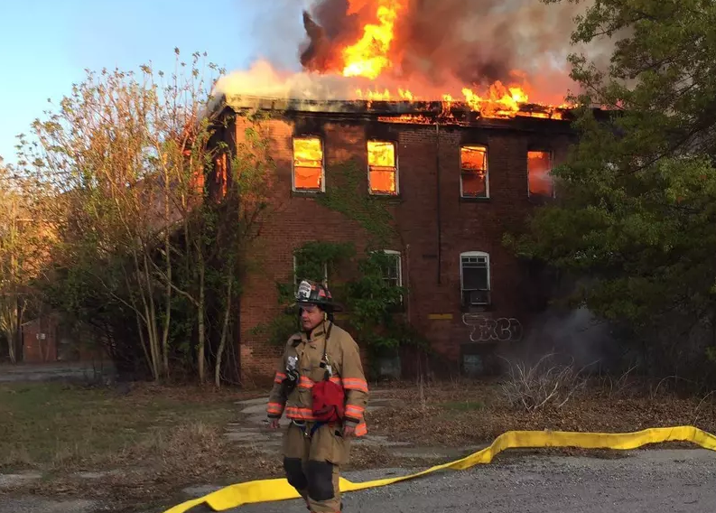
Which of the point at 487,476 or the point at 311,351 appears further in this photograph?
the point at 487,476

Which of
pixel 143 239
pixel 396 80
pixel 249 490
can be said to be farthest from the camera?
pixel 396 80

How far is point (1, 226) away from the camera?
1356 inches

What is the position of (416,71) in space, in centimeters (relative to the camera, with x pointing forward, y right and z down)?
(2108, 159, -500)

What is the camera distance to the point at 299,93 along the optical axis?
18981mm

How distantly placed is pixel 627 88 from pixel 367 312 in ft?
25.5

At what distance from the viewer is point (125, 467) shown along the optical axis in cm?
820

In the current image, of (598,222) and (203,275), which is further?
(203,275)

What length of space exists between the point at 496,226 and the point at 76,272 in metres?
10.4

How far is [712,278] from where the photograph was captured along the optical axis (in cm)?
1185

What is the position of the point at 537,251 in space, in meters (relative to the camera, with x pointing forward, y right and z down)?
(17.13, 3.97, -0.11)

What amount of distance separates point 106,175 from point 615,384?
11.2m

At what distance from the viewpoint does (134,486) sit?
7.23 m

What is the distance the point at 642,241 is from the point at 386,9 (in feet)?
37.7

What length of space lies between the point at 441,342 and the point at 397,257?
245cm

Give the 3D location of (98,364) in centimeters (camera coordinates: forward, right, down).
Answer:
(2898, -943, 393)

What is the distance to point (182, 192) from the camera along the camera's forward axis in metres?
17.4

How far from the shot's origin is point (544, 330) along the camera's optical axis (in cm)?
2059

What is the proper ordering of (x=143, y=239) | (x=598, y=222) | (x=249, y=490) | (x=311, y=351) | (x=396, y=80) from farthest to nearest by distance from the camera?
(x=396, y=80), (x=143, y=239), (x=598, y=222), (x=249, y=490), (x=311, y=351)

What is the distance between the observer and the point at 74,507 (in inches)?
257

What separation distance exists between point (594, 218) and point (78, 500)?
364 inches

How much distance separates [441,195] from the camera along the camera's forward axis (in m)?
20.0

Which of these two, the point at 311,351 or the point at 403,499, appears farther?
the point at 403,499
